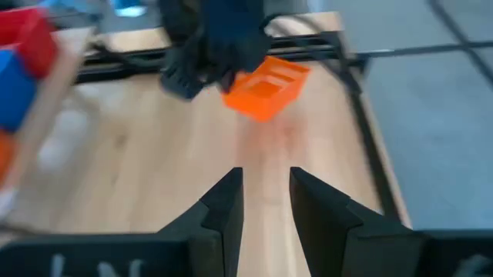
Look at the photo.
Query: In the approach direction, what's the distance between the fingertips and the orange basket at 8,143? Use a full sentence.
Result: Along where the gripper points, the separation between its tips and the orange basket at 8,143 is 22.2 cm.
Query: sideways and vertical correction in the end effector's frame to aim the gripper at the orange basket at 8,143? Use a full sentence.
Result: The sideways and vertical offset from the gripper's axis to the orange basket at 8,143 is 34.6 cm to the left and 7.4 cm down.
